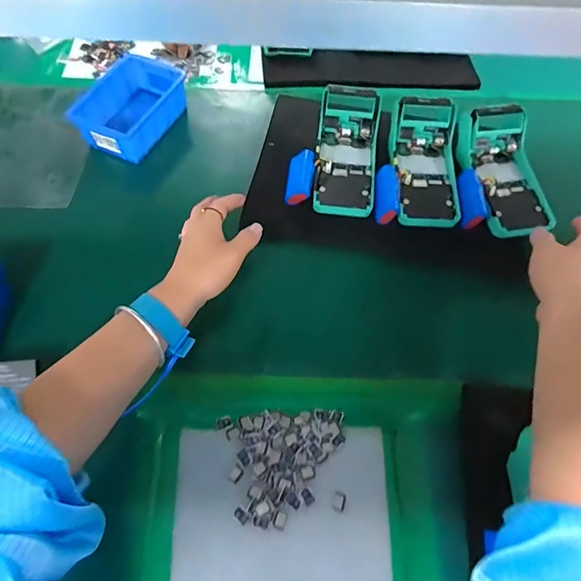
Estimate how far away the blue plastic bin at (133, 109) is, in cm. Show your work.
Opposite edges: (92, 147), (173, 66)
True span ≈ 16.0 cm
Span in the image = √((173 − 92)² + (147 − 66)²) = 115 px
Focal length ≈ 420 px
Distance = focal length × true span / span in the image = 420 × 16.0 / 115 = 58.4 cm
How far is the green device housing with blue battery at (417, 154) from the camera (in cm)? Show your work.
Opposite edges: (416, 97), (415, 227)
True span ≈ 16.1 cm
Span in the image = √((416 − 415)² + (227 − 97)²) = 130 px
Distance = focal length × true span / span in the image = 420 × 16.1 / 130 = 52.0 cm
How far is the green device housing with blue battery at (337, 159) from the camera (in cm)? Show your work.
Opposite edges: (331, 84), (331, 215)
True span ≈ 16.6 cm
Span in the image = 215 − 84 = 131 px
Distance = focal length × true span / span in the image = 420 × 16.6 / 131 = 53.2 cm
